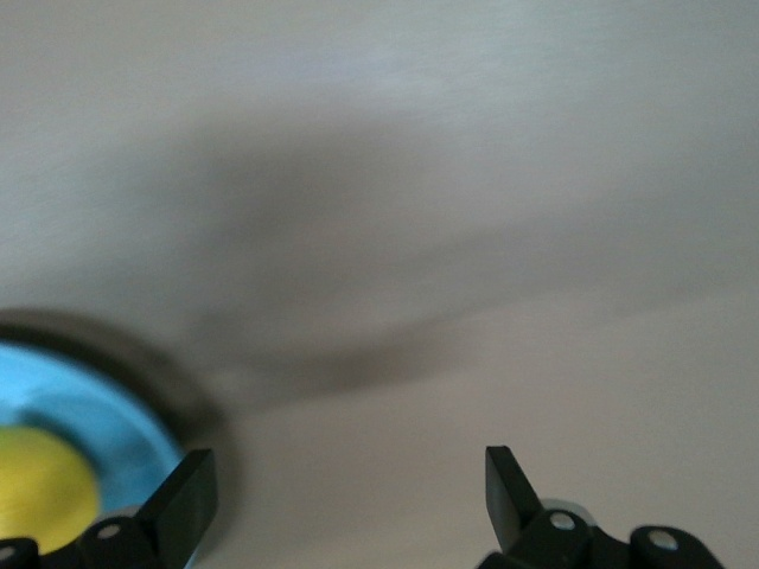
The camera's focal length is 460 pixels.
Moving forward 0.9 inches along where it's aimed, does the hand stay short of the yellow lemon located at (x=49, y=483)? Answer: yep
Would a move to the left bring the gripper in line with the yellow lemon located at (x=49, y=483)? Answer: yep
